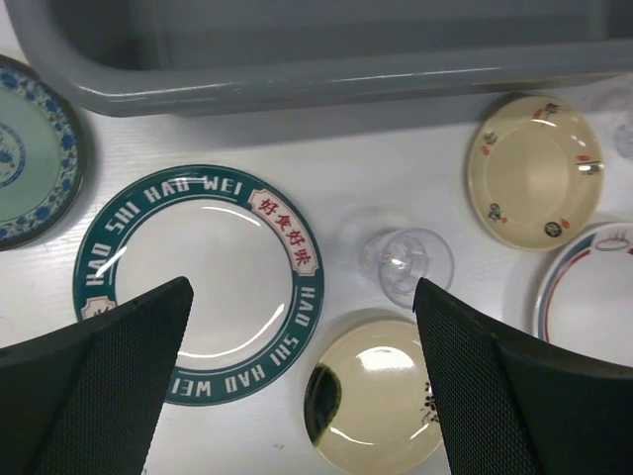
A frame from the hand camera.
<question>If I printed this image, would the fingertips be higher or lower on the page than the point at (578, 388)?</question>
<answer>higher</answer>
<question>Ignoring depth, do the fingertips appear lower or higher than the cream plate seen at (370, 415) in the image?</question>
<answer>higher</answer>
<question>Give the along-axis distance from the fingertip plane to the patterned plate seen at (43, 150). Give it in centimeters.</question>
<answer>16.6 centimeters</answer>
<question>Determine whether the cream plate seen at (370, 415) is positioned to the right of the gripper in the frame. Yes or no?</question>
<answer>yes</answer>
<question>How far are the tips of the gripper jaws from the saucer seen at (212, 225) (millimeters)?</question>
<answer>209 millimeters</answer>
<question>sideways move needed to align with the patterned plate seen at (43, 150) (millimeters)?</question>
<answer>left 213 millimeters</answer>
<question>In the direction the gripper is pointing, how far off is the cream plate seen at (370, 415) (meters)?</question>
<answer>0.026 meters</answer>
